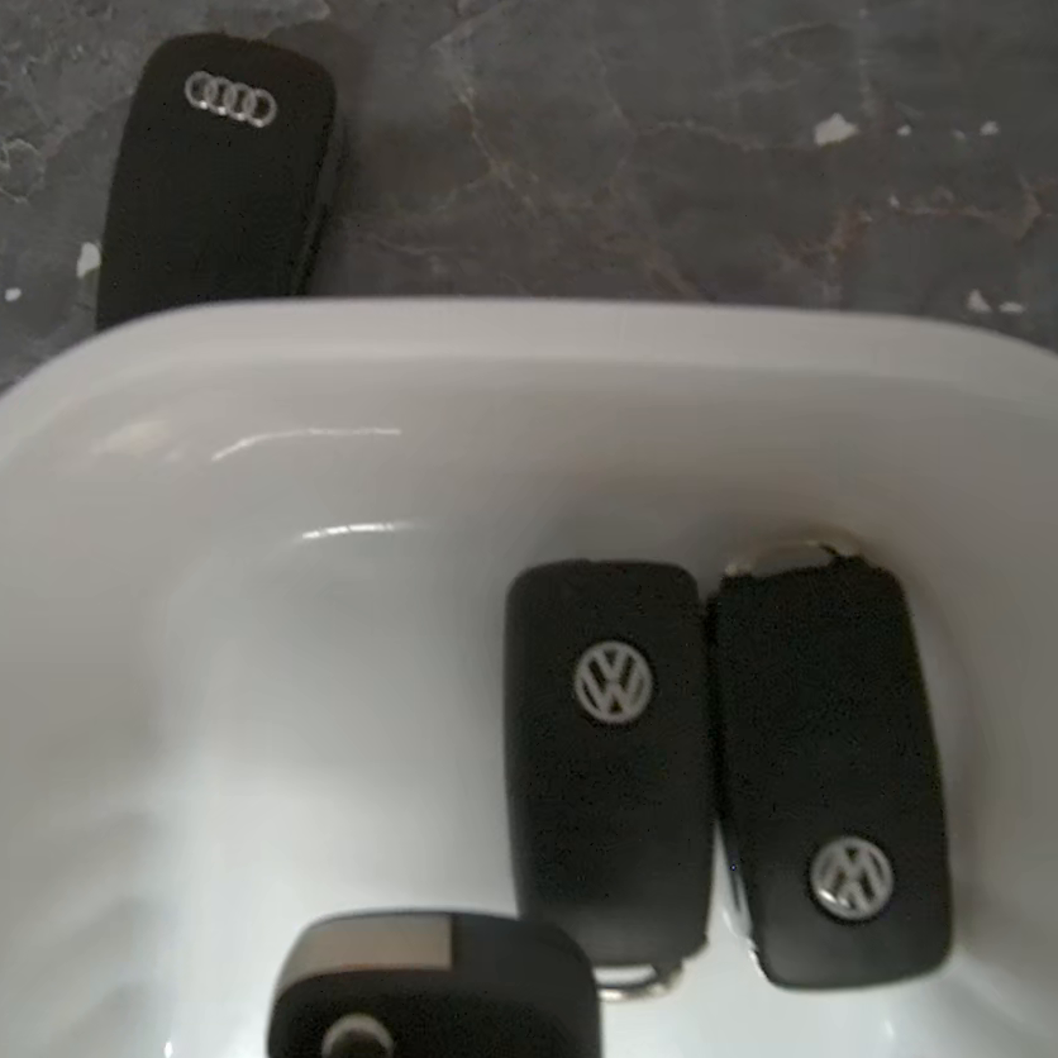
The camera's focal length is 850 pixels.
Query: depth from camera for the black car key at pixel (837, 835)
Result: 0.132 metres
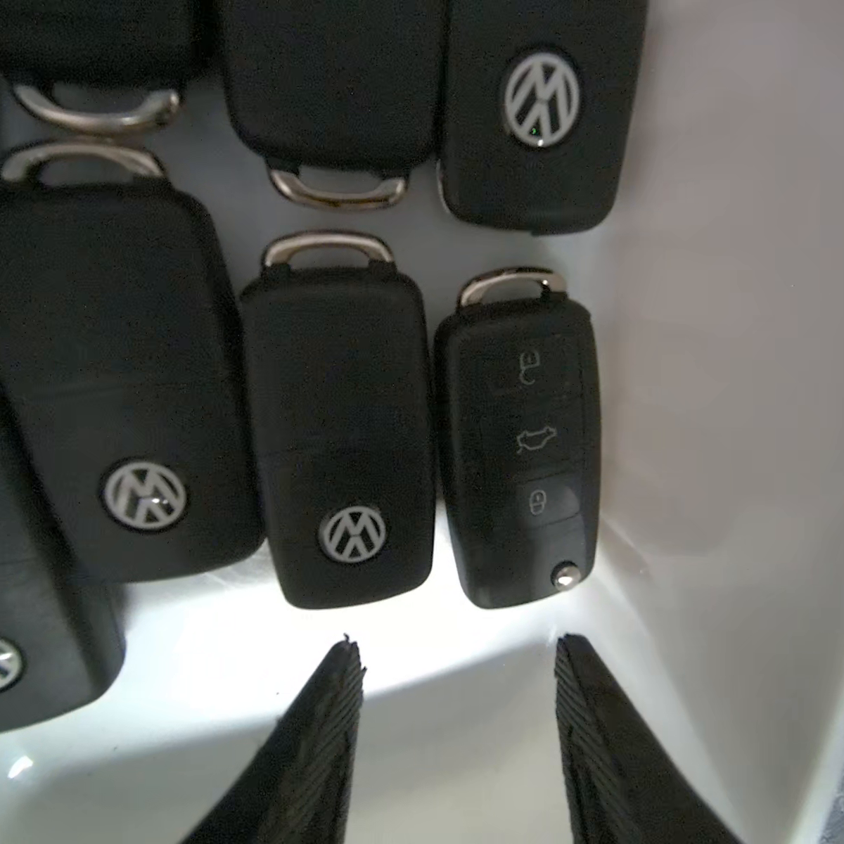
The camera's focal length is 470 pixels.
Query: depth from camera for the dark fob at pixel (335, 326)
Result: 0.079 metres
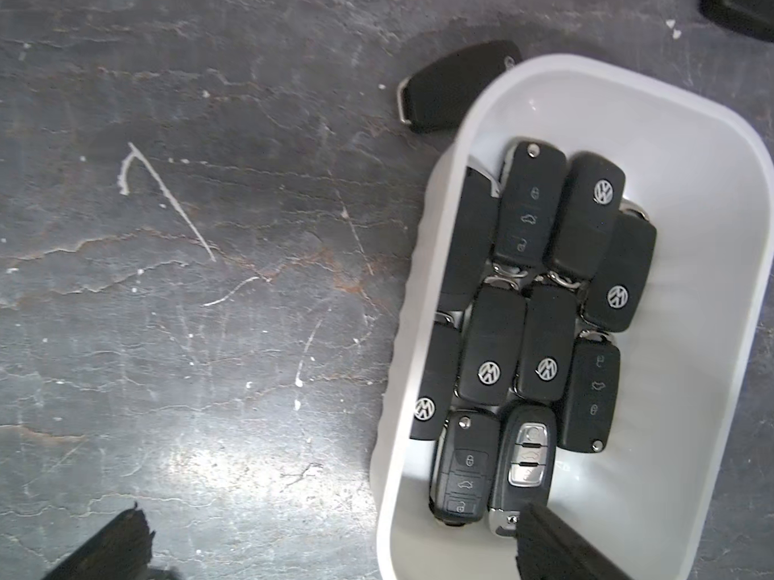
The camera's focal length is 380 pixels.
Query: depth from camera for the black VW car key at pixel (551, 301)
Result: 0.218 metres
